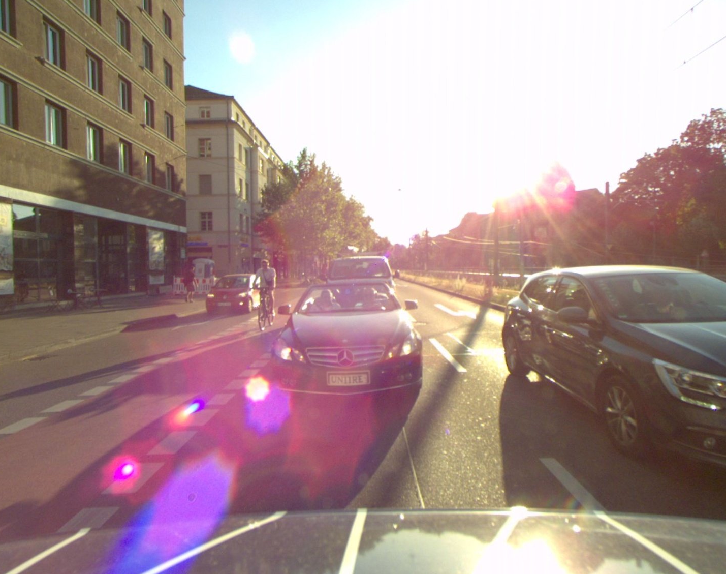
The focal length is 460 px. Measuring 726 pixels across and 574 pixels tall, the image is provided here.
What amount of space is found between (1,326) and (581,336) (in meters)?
15.7

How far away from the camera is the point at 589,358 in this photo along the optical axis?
13.1 ft

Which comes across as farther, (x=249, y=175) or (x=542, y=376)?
(x=249, y=175)

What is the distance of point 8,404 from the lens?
629cm

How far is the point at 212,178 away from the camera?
140ft

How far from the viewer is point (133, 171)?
931 inches

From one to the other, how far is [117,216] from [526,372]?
2192cm

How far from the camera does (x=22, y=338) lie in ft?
37.9

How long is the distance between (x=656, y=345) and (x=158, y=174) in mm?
27719

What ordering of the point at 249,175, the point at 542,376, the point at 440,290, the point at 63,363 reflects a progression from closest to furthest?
the point at 542,376 → the point at 63,363 → the point at 440,290 → the point at 249,175

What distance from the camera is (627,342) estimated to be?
3.80 m

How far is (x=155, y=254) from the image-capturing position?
85.4ft

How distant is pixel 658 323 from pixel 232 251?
41084mm

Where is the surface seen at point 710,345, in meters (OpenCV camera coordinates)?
(2.69, 0.45, 3.59)

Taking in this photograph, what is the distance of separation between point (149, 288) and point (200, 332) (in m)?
14.0

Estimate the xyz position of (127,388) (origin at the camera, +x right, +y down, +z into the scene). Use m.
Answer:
(-3.51, 1.50, 6.91)

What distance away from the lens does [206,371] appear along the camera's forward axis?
25.6ft

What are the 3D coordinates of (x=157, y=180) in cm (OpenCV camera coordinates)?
(-1176, -606, 2628)

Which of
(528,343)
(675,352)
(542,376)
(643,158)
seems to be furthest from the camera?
(643,158)

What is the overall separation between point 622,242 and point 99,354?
216 feet

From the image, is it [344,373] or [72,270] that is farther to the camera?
[72,270]

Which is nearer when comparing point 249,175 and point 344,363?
point 344,363

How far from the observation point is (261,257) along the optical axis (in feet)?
172
